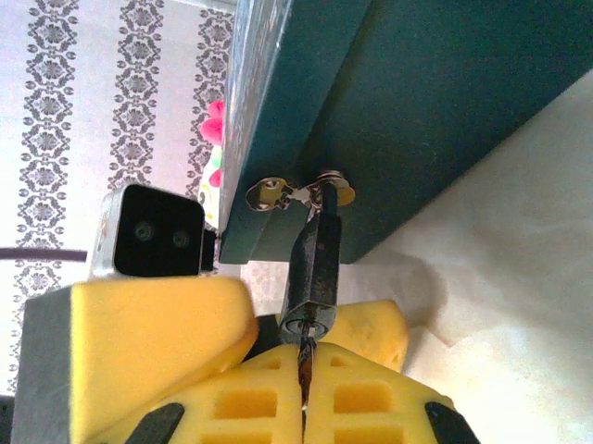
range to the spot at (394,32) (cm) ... 7.4
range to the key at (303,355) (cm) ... 8.2
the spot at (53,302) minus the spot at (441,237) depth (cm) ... -5.4
